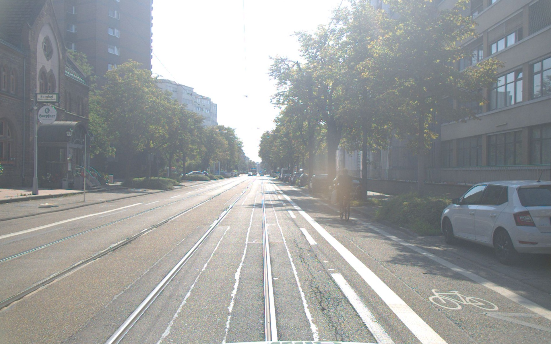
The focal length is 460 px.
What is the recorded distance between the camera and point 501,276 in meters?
7.45

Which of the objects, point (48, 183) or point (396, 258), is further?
point (48, 183)

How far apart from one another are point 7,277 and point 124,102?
37.0 m

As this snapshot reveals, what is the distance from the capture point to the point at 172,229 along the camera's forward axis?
12.1m

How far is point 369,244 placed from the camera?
10.1 m

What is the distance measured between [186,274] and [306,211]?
11.9m

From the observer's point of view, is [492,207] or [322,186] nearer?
[492,207]

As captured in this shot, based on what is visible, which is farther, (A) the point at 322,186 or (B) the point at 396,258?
(A) the point at 322,186

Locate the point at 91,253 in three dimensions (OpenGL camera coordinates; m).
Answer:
(-3.47, -1.48, -8.51)

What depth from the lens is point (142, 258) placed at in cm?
808

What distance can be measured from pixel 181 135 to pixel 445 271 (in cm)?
4604

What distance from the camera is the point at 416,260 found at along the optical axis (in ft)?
27.6

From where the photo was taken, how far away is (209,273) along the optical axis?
7052 millimetres

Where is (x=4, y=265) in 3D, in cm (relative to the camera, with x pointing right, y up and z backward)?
(-446, -148, -748)

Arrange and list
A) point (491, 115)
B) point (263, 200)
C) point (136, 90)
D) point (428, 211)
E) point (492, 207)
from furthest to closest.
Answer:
point (136, 90) > point (491, 115) > point (263, 200) > point (428, 211) > point (492, 207)

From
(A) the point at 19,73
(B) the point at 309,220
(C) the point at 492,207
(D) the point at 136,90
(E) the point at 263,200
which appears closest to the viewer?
(C) the point at 492,207

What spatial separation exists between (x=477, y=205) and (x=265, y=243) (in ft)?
14.8

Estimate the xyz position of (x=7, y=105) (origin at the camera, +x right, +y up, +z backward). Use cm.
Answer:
(-1590, 353, -2701)

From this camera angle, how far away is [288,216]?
16067 mm

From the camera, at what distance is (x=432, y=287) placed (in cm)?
640

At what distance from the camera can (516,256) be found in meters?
8.19

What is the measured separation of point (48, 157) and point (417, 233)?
91.2 ft

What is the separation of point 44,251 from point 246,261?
3910mm
